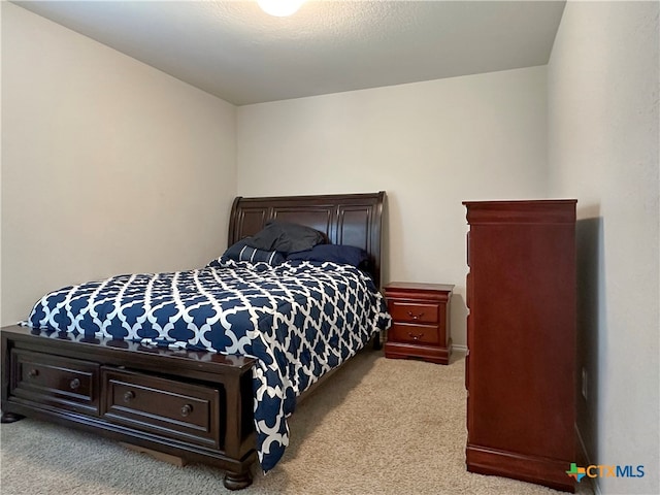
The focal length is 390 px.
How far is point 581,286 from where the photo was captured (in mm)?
1977

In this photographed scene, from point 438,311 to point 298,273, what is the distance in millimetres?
1172

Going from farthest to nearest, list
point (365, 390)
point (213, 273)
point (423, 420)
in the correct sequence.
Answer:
point (213, 273)
point (365, 390)
point (423, 420)

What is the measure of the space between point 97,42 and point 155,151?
851 millimetres

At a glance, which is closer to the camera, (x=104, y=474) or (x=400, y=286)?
(x=104, y=474)

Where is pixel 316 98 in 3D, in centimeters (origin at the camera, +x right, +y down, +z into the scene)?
(-14, -153, 404)

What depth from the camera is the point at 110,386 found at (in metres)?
1.87

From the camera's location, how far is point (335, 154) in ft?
13.0

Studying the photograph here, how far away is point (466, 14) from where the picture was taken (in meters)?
2.51

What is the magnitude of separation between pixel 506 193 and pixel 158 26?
2.96 metres

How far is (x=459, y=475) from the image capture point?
1.70 meters

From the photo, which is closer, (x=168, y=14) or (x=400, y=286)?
(x=168, y=14)

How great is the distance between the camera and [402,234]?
3.74 m

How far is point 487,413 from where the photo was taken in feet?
5.58

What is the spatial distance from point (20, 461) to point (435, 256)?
313cm

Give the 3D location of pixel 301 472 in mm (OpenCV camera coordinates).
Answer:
(-125, 990, 1731)

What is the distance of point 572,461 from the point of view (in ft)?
5.20

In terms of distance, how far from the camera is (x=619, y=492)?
51.3 inches

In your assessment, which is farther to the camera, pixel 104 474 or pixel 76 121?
pixel 76 121

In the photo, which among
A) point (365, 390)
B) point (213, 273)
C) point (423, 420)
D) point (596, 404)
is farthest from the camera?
point (213, 273)

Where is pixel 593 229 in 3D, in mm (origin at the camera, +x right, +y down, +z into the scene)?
(1157, -79, 1731)

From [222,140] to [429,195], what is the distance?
2231 millimetres

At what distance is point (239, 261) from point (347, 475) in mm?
2209
